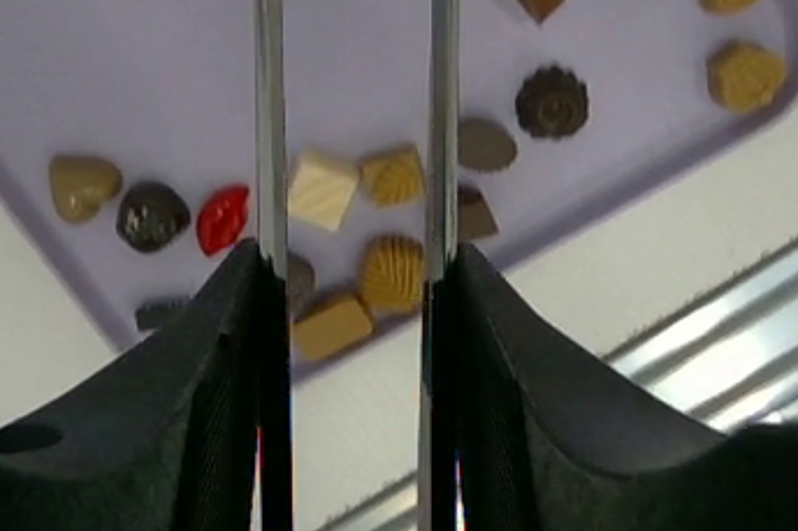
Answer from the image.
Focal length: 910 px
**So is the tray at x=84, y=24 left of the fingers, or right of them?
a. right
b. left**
b.

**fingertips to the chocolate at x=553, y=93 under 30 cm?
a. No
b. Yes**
b.

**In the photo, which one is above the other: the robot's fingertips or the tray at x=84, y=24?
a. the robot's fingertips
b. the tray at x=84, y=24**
b.

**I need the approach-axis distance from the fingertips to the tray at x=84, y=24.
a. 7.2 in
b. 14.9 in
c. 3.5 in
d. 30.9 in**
a.

